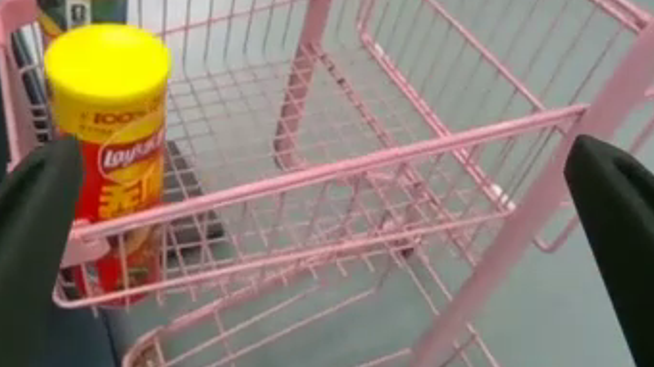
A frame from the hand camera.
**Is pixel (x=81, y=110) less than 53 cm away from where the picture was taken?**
Yes.

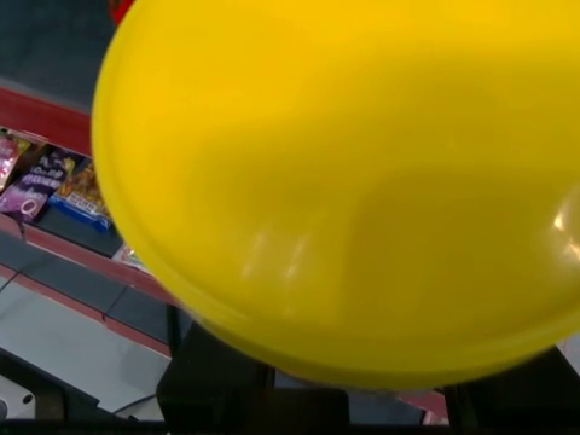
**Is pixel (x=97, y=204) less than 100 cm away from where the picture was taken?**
Yes.

